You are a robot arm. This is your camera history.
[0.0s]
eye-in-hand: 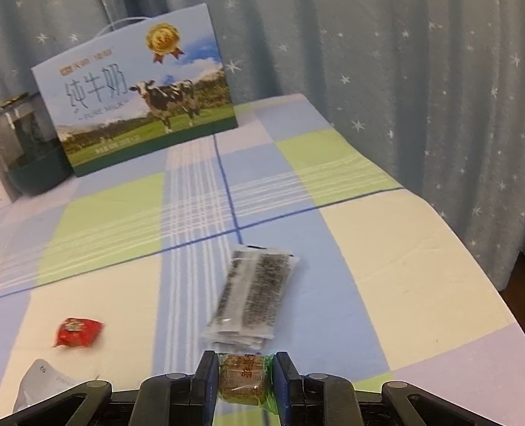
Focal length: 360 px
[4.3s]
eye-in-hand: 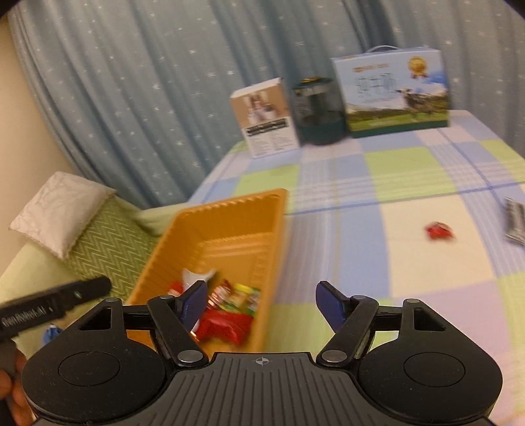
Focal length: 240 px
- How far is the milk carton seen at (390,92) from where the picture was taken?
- Depth: 455 millimeters.
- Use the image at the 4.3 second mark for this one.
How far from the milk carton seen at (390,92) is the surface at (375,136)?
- ~123 millimeters
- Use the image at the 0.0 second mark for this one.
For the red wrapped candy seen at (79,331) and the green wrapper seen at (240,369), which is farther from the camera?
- the red wrapped candy
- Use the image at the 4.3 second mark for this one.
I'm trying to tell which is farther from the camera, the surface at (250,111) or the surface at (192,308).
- It would be the surface at (250,111).
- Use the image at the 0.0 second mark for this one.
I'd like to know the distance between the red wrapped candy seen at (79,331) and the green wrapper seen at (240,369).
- I get 182 millimeters.
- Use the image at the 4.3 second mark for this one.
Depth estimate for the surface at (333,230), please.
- Depth: 365 millimeters.
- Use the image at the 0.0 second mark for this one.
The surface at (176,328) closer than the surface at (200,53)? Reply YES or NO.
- YES
